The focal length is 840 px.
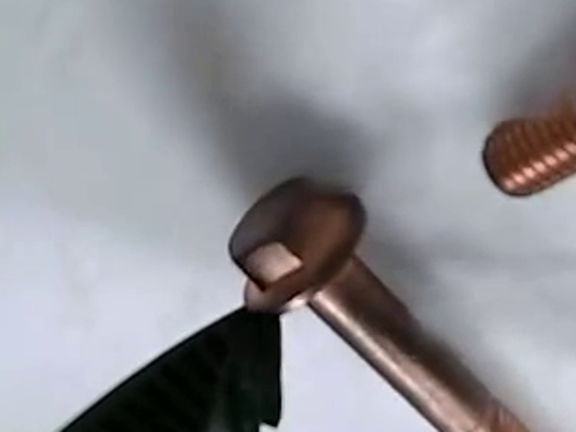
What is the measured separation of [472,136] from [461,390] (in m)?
0.040

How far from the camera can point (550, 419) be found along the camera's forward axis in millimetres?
129

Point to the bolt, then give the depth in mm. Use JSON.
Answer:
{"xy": [424, 369], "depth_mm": 123}

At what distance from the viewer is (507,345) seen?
0.124 metres

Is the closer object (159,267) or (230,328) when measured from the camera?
(230,328)

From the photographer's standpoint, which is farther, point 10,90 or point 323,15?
point 10,90

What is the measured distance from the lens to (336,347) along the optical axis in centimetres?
13.8

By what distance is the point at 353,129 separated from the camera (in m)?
0.112

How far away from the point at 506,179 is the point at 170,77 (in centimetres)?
4.8

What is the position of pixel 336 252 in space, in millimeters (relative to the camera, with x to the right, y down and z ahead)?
(7, 5, 115)

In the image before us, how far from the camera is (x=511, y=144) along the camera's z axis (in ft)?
0.336

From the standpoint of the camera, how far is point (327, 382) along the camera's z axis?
14.4 centimetres

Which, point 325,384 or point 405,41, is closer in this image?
point 405,41

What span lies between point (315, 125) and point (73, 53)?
0.037 metres

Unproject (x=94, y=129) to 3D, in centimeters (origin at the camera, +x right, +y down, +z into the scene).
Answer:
(-3.0, -1.3, 13.0)

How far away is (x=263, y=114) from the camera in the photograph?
0.116m

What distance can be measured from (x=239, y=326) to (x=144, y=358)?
43 millimetres

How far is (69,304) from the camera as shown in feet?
0.517
